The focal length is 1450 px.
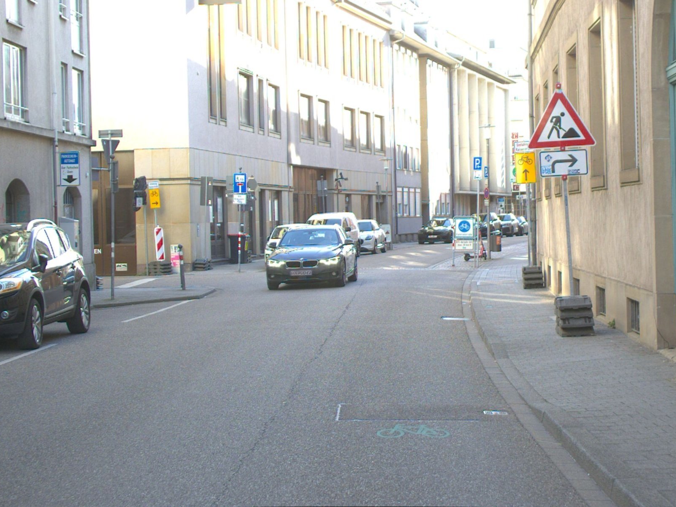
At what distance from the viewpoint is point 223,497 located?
803cm

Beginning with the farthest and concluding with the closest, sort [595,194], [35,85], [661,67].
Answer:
[35,85] → [595,194] → [661,67]

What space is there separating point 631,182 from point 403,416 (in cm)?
728

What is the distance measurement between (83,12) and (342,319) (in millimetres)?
14456

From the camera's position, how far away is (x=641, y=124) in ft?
56.5

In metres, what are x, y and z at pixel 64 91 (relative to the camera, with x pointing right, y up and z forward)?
(-6.03, 3.55, 31.95)

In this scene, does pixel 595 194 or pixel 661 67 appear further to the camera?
pixel 595 194

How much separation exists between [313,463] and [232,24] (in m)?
42.8

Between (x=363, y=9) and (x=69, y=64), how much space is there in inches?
1660

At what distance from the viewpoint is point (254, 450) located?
982cm

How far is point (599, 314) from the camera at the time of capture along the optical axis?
2072 centimetres

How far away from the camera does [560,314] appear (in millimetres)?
21320

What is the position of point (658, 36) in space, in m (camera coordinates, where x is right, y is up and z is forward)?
(3.39, 2.27, 15.25)

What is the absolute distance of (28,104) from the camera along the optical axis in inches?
1153

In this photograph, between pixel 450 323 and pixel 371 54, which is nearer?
pixel 450 323

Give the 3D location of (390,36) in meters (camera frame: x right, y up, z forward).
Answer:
(2.84, 11.65, 78.42)

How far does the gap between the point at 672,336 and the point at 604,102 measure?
19.4ft

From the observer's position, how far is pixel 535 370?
14.7 metres

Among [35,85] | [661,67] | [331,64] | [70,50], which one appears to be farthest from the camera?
[331,64]

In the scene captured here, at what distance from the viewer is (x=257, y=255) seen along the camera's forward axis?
5175cm

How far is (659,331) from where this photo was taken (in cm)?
1566

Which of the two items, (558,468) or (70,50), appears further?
(70,50)

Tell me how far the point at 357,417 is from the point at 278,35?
4773cm
